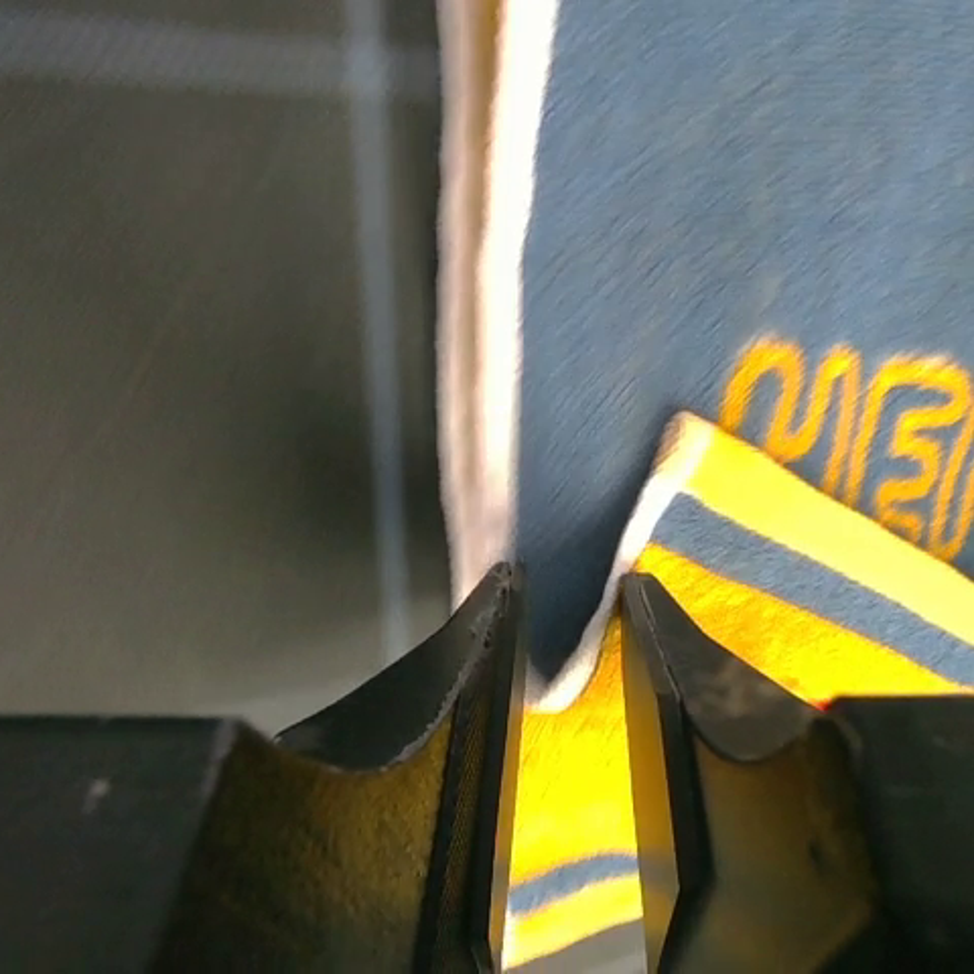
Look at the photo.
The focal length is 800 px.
Q1. From the jaws, how far left or right is the towel @ (816, 593)? Round it. Reply in plain English.
A1. The side-to-side move that centers the gripper on the towel @ (816, 593) is 5 cm right.

Q2. How far back from the lens is the towel @ (816, 593)? Round it. Reply in plain English.
A2. The distance between the lens and the towel @ (816, 593) is 18 cm.

